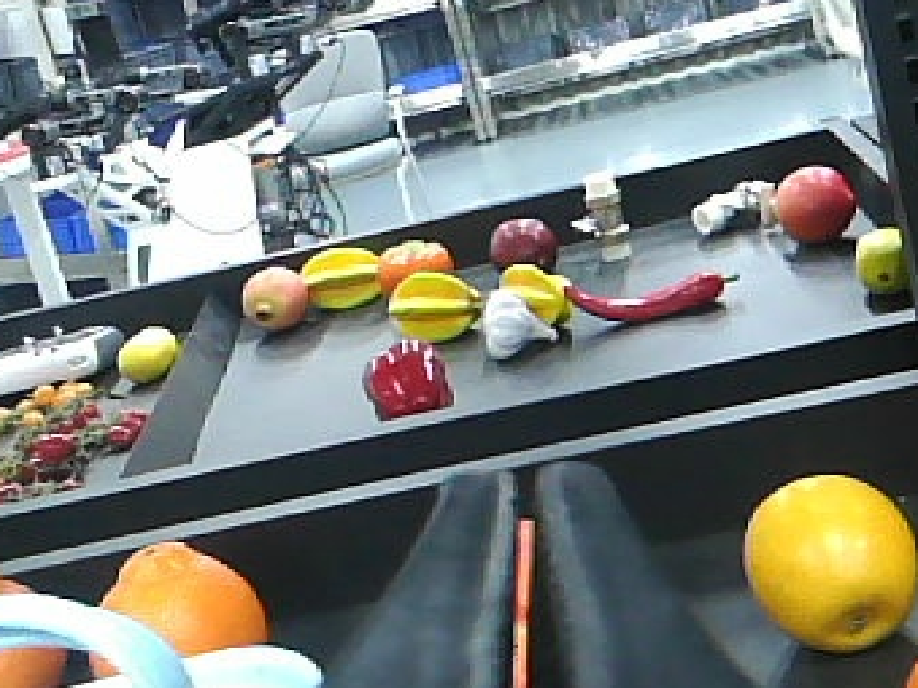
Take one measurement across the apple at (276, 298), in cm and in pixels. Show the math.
Physical size ≈ 7.7 cm
Endpoints: (241, 298), (309, 298)
Size in the image = 309 − 241 = 68 px
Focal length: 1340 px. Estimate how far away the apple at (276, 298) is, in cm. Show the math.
Distance from the camera = focal length × physical size ÷ size in the image = 1340 × 7.7 ÷ 68 = 151.7 cm
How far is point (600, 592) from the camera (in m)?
0.094
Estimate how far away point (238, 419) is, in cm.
129.4
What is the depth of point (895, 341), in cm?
91.2
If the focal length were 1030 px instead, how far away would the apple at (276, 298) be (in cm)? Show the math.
Distance from the camera = focal length × physical size ÷ size in the image = 1030 × 7.7 ÷ 68 = 116.6 cm
